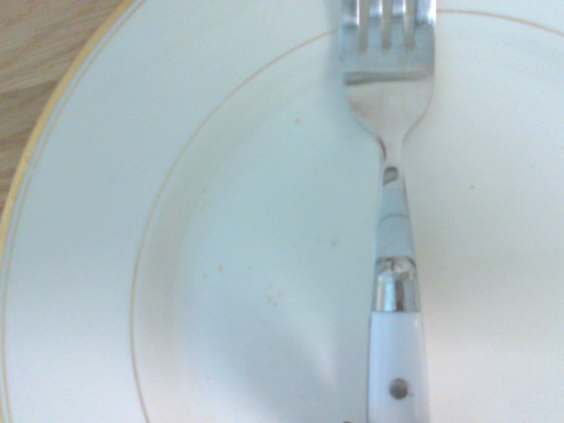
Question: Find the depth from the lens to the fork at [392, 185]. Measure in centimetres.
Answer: Around 15.2 cm

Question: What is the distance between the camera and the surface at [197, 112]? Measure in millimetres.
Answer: Around 163 mm

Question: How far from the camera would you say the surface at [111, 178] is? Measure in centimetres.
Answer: Around 16.4 cm

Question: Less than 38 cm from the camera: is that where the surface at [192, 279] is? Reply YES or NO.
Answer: YES

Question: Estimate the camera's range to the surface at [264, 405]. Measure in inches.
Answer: Around 6.2 in

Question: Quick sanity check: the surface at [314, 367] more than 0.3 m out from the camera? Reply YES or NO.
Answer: NO

